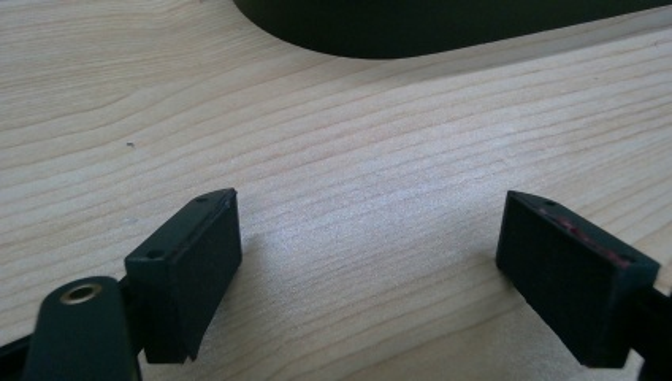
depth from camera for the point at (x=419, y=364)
9.3 cm.
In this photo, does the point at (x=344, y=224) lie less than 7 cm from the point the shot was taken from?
No.
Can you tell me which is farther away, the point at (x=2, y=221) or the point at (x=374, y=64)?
The point at (x=374, y=64).
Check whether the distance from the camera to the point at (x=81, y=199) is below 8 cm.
No.
